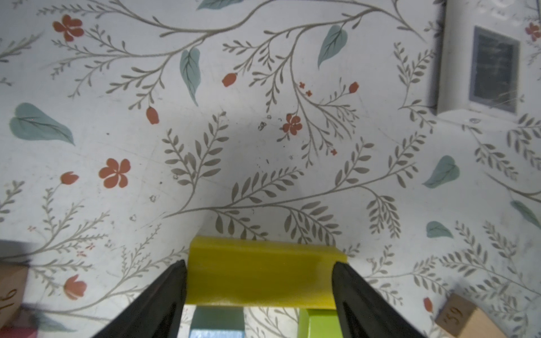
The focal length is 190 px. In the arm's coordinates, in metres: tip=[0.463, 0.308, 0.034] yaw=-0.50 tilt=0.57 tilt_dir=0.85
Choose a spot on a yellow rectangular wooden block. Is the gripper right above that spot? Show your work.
Yellow rectangular wooden block: pixel (241, 272)
Where the gripper would land: (261, 267)
Error right in the picture ≈ -0.010 m
Error up in the picture ≈ -0.002 m
Picture right, in the arm's axes = (cos(yaw), sin(yaw)) = (cos(-0.50), sin(-0.50)) = (0.878, -0.479)
Picture up, in the arm's axes = (-sin(yaw), cos(yaw)) = (0.479, 0.878)
Move = error right * picture right + error up * picture up = -0.010 * (0.878, -0.479) + (-0.002) * (0.479, 0.878) = (-0.010, 0.003) m
New position = tip + move = (0.463, 0.308) + (-0.010, 0.003) = (0.453, 0.311) m
Distance to move = sqrt((-0.010)^2 + 0.003^2) = 0.010 m
Lined up (within 0.02 m)? 0.010 < 0.02, so yes
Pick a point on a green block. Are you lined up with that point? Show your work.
Green block: pixel (318, 322)
Where the gripper would land: (261, 267)
Error right in the picture ≈ 0.033 m
Error up in the picture ≈ -0.030 m
Picture right, in the arm's axes = (cos(yaw), sin(yaw)) = (cos(-0.50), sin(-0.50)) = (0.878, -0.479)
Picture up, in the arm's axes = (-sin(yaw), cos(yaw)) = (0.479, 0.878)
Move = error right * picture right + error up * picture up = 0.033 * (0.878, -0.479) + (-0.030) * (0.479, 0.878) = (0.015, -0.042) m
New position = tip + move = (0.463, 0.308) + (0.015, -0.042) = (0.478, 0.266) m
Distance to move = sqrt(0.015^2 + (-0.042)^2) = 0.045 m
Lined up (within 0.02 m)? 0.045 >= 0.02, so no
